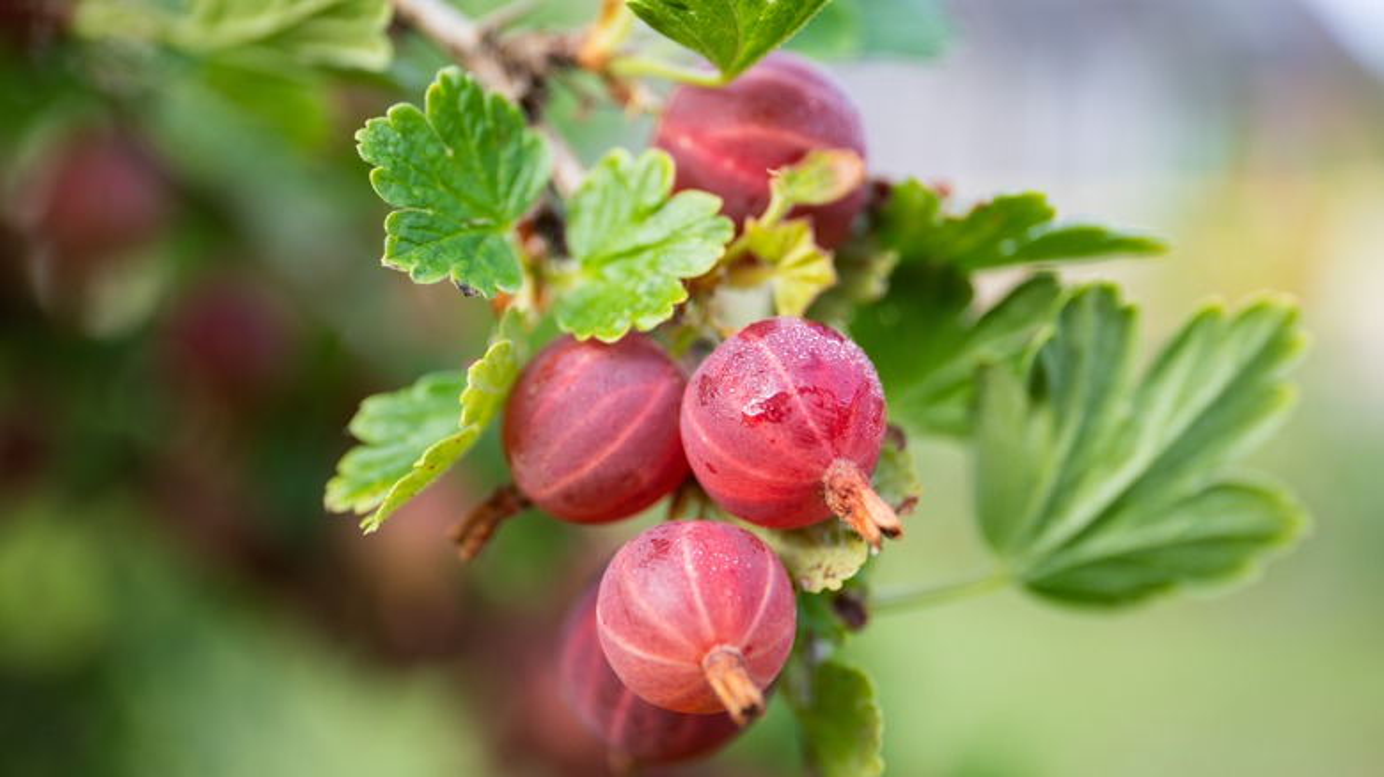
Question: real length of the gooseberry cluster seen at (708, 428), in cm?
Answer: 6.1 centimetres.

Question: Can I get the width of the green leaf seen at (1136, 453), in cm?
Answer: 3.3 centimetres.

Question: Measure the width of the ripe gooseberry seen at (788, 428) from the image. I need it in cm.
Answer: 1.7 centimetres.

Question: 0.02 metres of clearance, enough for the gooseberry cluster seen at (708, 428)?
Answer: No.

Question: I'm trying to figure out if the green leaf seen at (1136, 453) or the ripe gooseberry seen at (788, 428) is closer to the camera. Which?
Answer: The ripe gooseberry.

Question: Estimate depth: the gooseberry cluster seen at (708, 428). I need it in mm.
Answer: 171 millimetres.

